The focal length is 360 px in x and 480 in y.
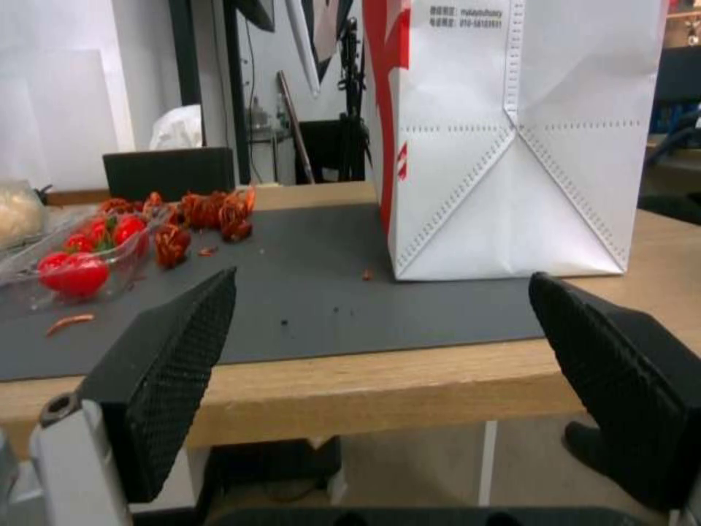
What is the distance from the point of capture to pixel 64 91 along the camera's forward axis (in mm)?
716

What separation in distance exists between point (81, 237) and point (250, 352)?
28.0 centimetres

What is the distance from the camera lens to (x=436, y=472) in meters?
1.18

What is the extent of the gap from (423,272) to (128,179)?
65.3 cm

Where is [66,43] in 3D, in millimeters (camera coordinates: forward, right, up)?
(729, -596, 341)

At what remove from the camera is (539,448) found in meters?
1.23

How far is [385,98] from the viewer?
31.5cm

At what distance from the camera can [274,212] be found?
58.2 cm

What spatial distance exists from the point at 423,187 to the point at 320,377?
0.488ft

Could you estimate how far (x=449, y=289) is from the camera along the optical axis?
0.938 ft

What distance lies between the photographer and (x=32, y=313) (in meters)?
0.30

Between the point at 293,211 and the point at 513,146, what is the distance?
369 millimetres

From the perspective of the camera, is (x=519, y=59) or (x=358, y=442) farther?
(x=358, y=442)

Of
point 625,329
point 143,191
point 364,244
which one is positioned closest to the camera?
point 625,329

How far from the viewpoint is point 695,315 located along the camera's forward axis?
0.23 m

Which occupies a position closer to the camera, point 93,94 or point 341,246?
point 341,246

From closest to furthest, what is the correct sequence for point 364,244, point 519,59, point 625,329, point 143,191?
1. point 625,329
2. point 519,59
3. point 364,244
4. point 143,191

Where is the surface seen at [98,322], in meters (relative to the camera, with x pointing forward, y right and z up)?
(0.276, -0.200, -0.037)

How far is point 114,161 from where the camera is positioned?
0.68 m

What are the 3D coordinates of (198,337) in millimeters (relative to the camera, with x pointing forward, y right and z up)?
(94, -41, -15)

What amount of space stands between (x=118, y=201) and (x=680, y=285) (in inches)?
25.87

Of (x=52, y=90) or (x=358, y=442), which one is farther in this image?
(x=358, y=442)

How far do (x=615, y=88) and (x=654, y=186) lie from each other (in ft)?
3.69
